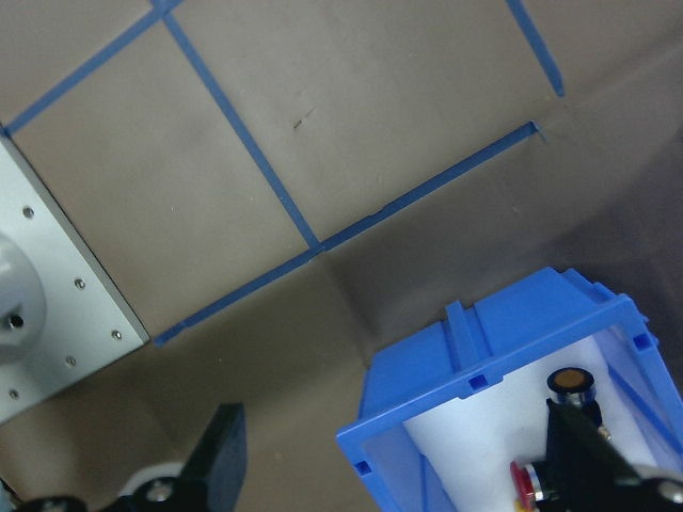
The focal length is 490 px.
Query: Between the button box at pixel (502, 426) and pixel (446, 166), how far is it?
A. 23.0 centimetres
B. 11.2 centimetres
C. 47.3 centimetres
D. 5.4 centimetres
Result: A.
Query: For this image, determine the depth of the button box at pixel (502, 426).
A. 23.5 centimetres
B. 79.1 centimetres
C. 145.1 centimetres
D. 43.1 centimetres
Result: D.
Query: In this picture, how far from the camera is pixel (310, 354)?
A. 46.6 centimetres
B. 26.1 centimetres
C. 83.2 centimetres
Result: A.
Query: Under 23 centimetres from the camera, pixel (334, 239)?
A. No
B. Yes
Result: A.
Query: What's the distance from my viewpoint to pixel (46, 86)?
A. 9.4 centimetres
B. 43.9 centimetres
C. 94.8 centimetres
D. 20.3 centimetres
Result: B.
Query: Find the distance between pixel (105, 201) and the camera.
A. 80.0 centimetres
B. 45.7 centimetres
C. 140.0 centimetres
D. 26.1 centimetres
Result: B.
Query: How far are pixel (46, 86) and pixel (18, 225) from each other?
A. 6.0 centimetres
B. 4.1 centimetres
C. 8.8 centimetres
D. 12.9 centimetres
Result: D.
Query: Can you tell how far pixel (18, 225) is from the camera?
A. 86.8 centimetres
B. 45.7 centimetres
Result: B.
